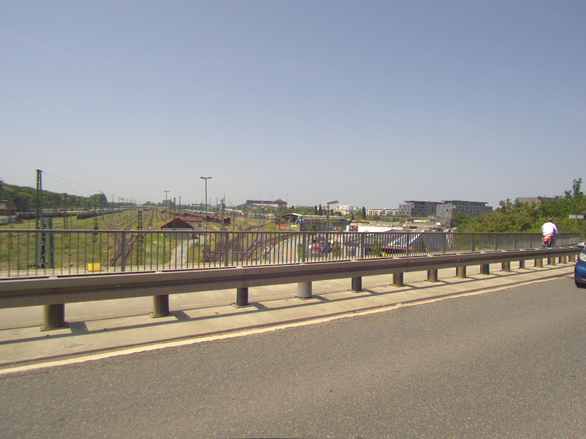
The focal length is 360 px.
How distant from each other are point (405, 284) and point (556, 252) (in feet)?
34.4

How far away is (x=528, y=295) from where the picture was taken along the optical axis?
808cm

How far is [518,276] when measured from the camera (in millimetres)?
10403

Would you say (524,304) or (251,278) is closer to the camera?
(251,278)

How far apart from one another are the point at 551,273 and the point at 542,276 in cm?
129

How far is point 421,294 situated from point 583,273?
19.3ft

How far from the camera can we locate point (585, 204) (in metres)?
55.5

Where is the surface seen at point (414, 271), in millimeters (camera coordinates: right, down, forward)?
(3238, 1344, 9876)

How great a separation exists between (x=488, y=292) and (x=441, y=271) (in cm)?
205

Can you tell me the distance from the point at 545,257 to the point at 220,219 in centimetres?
5056

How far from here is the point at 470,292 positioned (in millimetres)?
7986

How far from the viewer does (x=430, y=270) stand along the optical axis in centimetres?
902

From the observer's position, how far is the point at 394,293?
7342 mm

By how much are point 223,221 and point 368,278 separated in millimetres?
52448

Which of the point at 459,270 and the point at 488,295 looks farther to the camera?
the point at 459,270

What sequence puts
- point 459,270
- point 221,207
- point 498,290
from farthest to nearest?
point 221,207
point 459,270
point 498,290

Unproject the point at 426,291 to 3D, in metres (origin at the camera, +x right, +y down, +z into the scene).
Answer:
(2.79, 1.45, 7.74)

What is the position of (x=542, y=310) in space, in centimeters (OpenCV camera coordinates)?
(440, 154, 662)

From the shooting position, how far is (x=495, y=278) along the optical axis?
9.64m

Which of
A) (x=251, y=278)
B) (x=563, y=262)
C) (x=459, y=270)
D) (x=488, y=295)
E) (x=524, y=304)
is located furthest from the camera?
(x=563, y=262)

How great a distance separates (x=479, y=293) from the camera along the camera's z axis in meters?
8.00

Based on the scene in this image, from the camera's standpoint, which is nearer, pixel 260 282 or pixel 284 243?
pixel 260 282

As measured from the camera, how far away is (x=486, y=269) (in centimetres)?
1094
